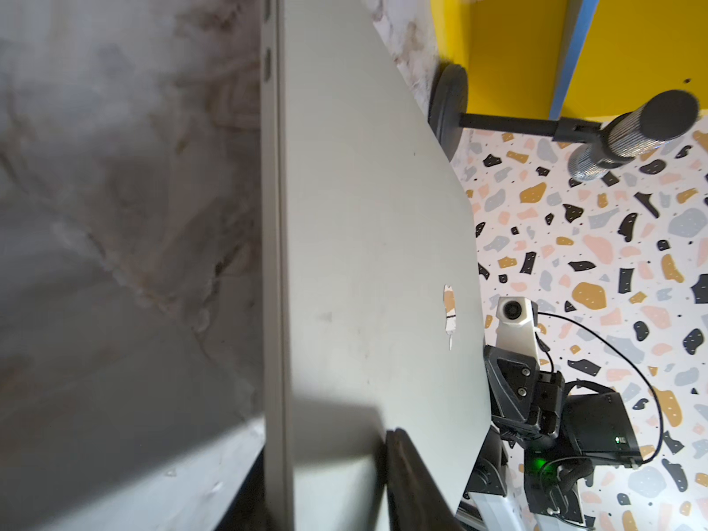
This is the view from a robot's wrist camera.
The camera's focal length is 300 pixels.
Measured from the camera, pixel (231,25) is 107 mm away.
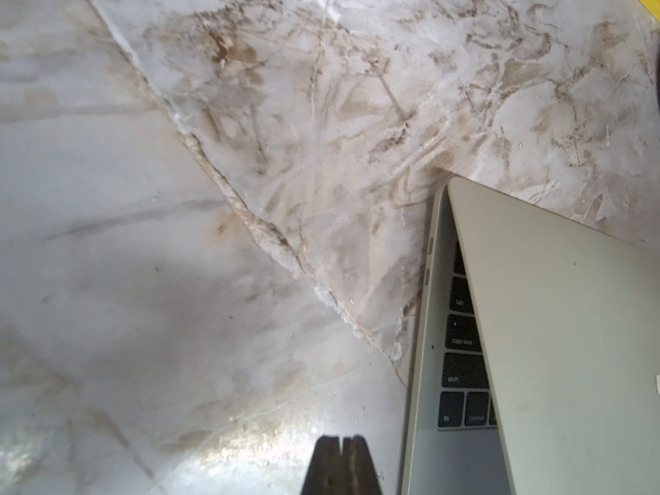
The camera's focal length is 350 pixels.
Measured from the camera, pixel (352,131) is 166 mm away.
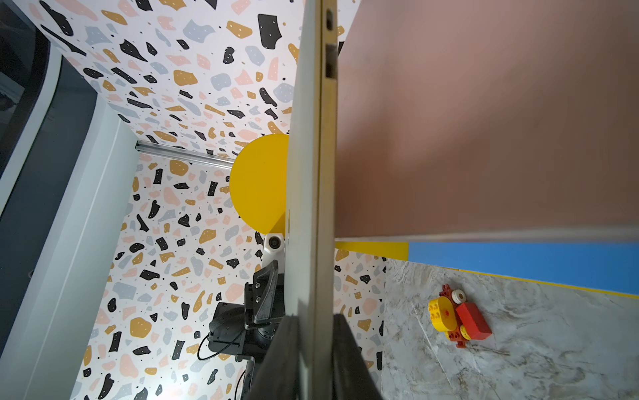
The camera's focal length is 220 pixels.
Measured from the camera, pixel (129,118) is 654 mm away.
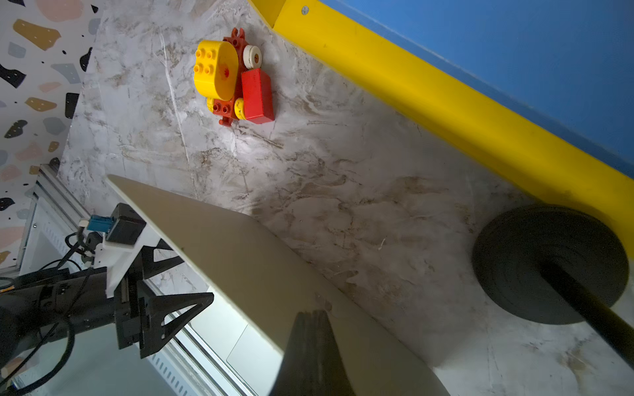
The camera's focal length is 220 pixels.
Measured from the camera, pixel (338,360) is 68 mm away.
